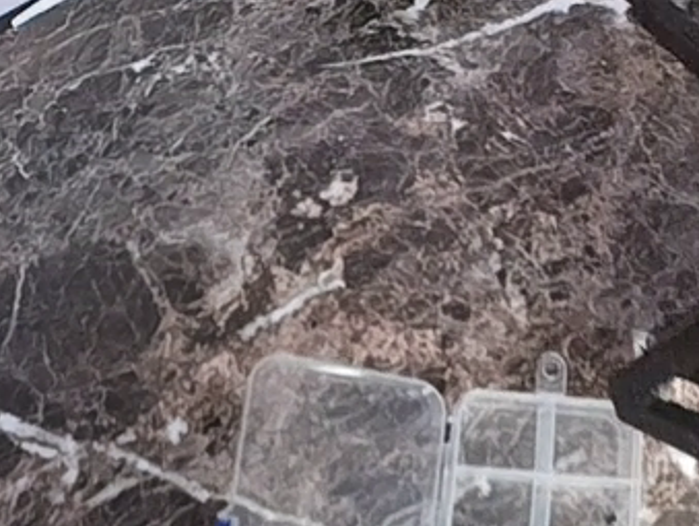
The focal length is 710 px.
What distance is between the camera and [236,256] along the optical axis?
26.2cm

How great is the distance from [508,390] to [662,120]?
142mm

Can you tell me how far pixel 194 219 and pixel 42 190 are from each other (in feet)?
0.228

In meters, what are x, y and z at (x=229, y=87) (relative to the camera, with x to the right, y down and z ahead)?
(-0.049, -0.075, 0.294)

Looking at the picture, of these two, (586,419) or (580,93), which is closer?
(586,419)

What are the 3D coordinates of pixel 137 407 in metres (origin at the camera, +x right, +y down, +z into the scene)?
(-0.075, 0.051, 0.238)

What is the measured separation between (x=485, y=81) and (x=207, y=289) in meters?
0.146

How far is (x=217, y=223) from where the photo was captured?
0.267m

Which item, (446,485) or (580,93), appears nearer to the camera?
(446,485)

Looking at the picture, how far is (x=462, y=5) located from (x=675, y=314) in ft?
0.536

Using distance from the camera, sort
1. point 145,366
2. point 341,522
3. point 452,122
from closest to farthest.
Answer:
1. point 341,522
2. point 145,366
3. point 452,122

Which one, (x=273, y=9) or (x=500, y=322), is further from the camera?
(x=273, y=9)

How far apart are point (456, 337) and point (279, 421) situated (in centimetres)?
6.9

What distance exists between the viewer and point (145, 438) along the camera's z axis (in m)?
0.234

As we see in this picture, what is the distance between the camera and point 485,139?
0.925 feet

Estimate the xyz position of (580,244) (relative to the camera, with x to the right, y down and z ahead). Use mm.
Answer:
(89, -8, 264)

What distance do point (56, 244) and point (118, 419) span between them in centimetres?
7.8

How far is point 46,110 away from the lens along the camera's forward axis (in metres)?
0.292

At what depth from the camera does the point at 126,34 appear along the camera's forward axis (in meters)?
0.308

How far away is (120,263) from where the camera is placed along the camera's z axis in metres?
0.261

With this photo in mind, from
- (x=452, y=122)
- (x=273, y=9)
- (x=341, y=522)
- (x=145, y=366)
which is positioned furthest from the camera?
(x=273, y=9)

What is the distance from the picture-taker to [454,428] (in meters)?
0.236

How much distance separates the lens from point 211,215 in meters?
0.269
